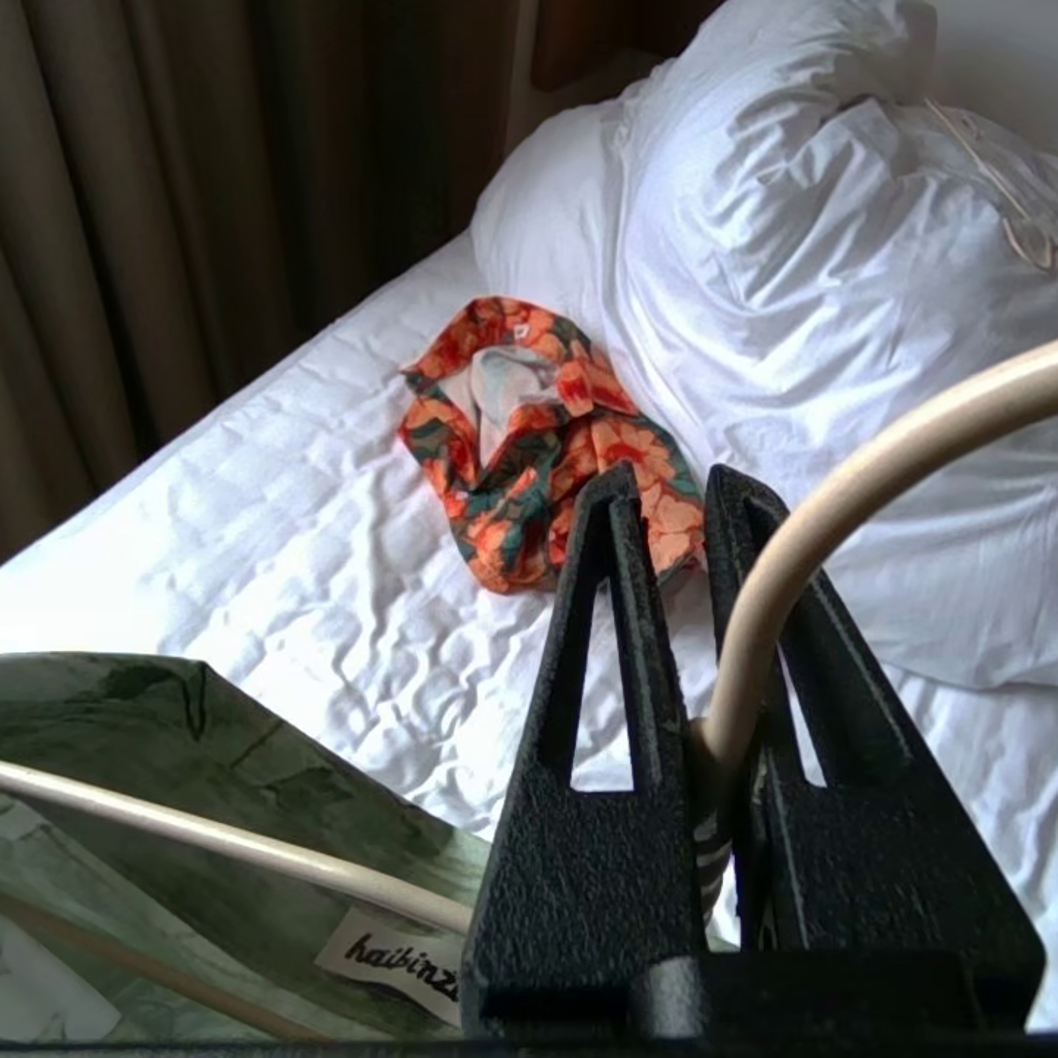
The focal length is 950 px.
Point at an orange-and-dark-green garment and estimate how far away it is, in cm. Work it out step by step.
Position in the image: (529, 443)
Endpoints: (444, 509), (637, 406)
Size in pixels = √((637 − 444)² + (509 − 406)²) = 219 px
Real size ≈ 23.0 cm
Distance from the camera = focal length × real size ÷ size in pixels = 950 × 23.0 ÷ 219 = 99.8 cm
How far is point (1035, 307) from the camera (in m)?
0.852
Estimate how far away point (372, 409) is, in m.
1.101
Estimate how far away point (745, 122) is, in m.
0.908
